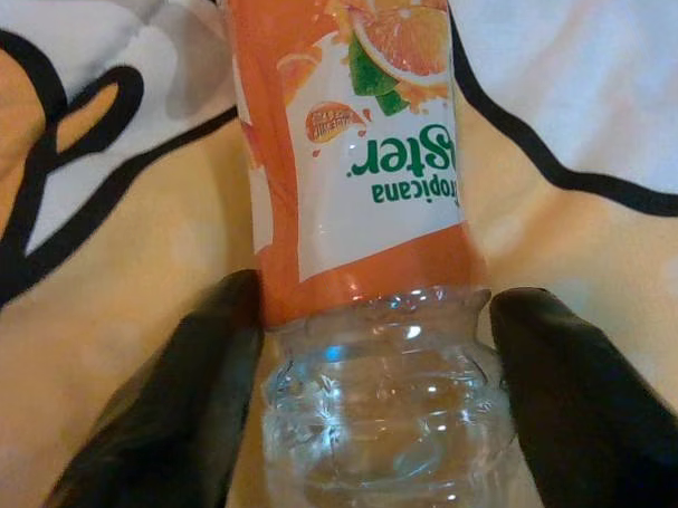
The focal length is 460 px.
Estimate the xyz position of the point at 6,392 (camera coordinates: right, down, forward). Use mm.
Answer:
(-65, 27, 89)

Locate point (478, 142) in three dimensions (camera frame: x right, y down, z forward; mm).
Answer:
(37, -29, 119)

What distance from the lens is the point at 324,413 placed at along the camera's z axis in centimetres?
8.5

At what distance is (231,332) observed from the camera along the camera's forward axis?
0.082 meters

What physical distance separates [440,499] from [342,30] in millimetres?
94

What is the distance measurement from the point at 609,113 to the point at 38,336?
0.491 feet

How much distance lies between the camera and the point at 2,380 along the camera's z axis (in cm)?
9.0

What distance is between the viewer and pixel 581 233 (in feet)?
0.369

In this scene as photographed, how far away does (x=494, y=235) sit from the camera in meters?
0.111

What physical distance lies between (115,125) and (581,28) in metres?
0.130

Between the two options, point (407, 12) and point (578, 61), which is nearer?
point (407, 12)

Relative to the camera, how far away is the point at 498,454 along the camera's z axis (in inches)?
3.53

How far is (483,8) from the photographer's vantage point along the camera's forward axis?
0.428 ft

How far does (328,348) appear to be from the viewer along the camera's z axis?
8.6cm

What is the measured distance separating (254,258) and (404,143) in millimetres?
43

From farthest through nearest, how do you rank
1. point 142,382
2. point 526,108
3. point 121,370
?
point 526,108 > point 121,370 > point 142,382

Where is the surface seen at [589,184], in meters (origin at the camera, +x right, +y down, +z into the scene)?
(0.065, -0.018, 0.117)

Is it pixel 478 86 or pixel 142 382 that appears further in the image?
pixel 478 86

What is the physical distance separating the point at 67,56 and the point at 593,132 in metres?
0.136

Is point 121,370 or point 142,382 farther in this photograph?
point 121,370

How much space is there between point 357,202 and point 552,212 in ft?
0.186

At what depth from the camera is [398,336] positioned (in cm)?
8.7

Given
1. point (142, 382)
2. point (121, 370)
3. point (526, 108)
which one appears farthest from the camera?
point (526, 108)
